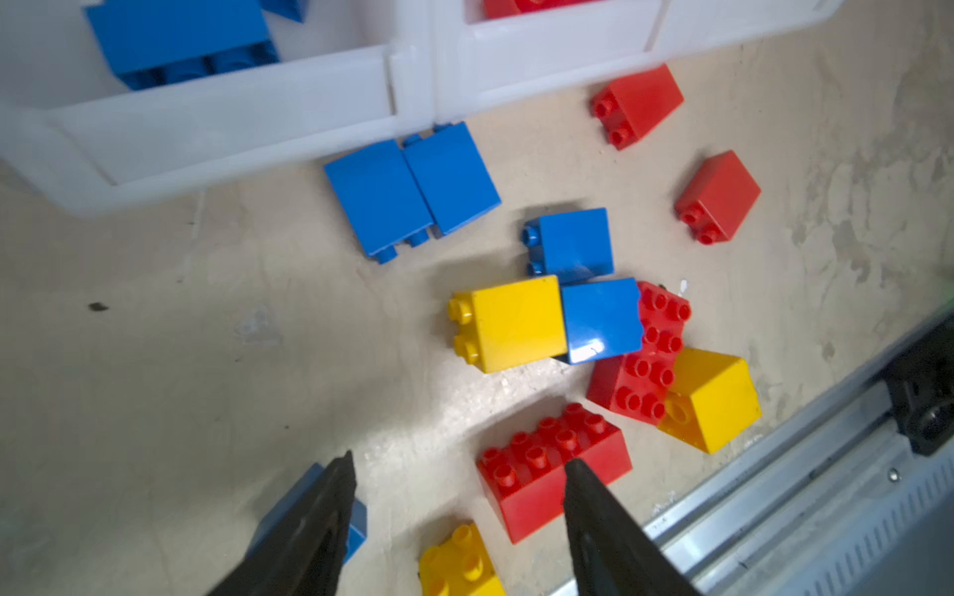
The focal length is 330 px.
For moving the red lego at column 521, row 470 to the blue lego at column 564, row 239, state the direction in the image: up or down. Format: JSON
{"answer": "up"}
How should the gripper move laterally to line up with the yellow lego at column 508, row 317: to the right or to the left? Format: JSON
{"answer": "right"}
Tell me if the red lego at column 521, row 470 is on the left or right side of the fingertips as seen in the image. Format: JSON
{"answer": "right"}
